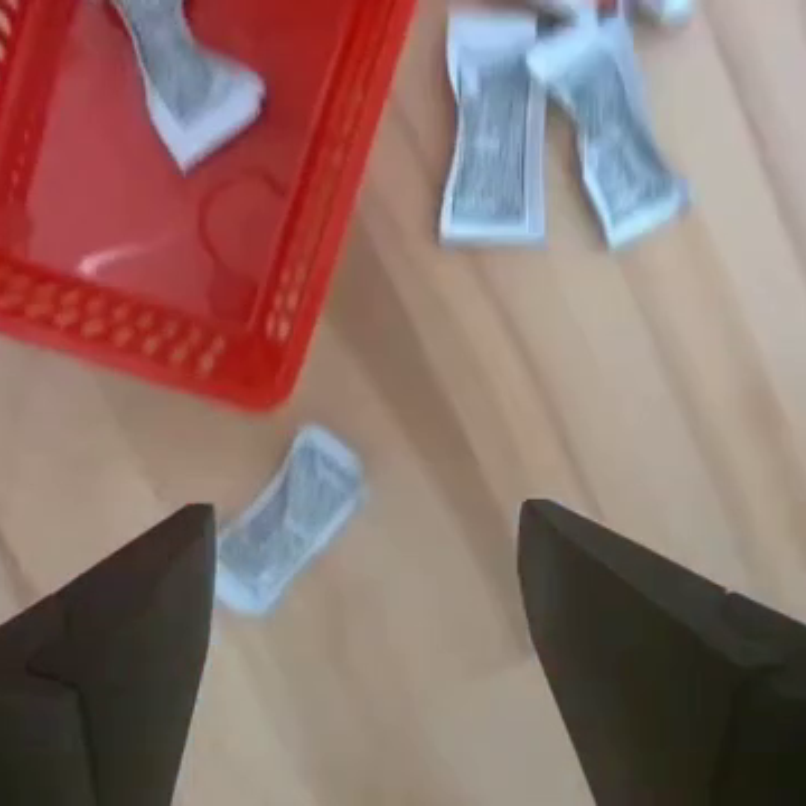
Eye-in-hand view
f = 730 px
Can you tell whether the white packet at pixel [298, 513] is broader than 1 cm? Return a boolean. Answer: true
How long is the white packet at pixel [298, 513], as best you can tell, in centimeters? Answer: Lengthwise, the white packet at pixel [298, 513] comes in at around 6.0 cm.
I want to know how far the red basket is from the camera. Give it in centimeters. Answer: In this image, the depth of the red basket is roughly 20.7 cm.
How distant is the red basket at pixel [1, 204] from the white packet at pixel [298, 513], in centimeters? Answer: The direct distance between the white packet at pixel [298, 513] and the red basket at pixel [1, 204] works out to 12.4 cm.
